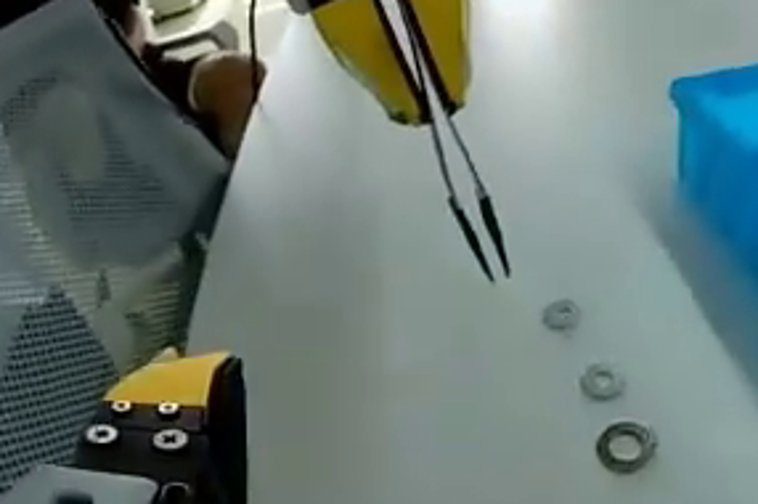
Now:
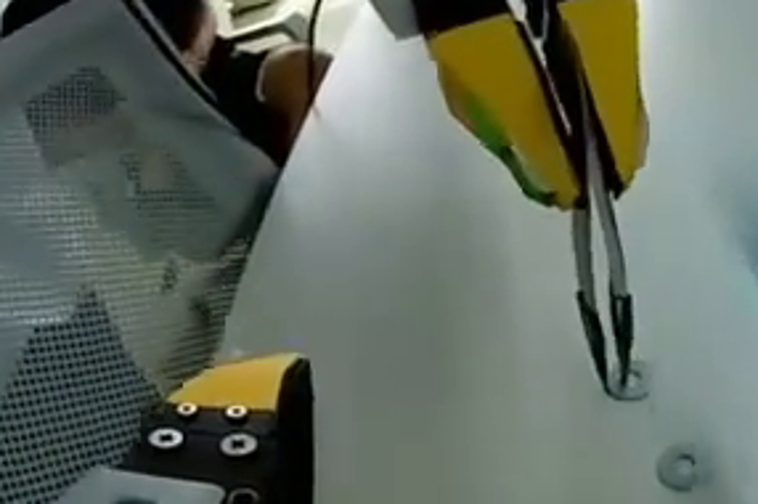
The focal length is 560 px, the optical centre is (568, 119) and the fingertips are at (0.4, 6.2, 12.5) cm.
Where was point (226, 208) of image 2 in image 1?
[184, 203]
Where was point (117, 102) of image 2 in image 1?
[84, 101]
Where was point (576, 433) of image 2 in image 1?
[502, 364]
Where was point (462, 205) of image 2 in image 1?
[399, 195]
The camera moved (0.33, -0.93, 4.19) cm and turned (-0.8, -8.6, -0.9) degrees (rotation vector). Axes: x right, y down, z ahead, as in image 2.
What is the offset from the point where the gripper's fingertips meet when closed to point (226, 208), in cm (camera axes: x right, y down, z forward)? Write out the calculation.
Match in image 1: (184, 203)
Lens distortion: too large to triangulate
Estimated depth ≈ 26.8 cm
Right of the camera ≈ -19.1 cm
Down from the camera ≈ 5.0 cm
From the fingertips = (right, down, depth) − fingertips = (-19.1, 5.0, 26.8) − (0.4, 6.2, 12.5) = (-19.5, -1.2, 14.3) cm
Between the fingers? no
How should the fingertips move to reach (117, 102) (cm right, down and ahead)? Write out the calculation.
Match in image 1: (84, 101)
Lens distortion: too large to triangulate
Estimated depth ≈ 22.1 cm
Right of the camera ≈ -23.4 cm
Down from the camera ≈ -0.9 cm
From the fingertips = (right, down, depth) − fingertips = (-23.4, -0.9, 22.1) − (0.4, 6.2, 12.5) = (-23.8, -7.1, 9.6) cm
Between the fingers? no
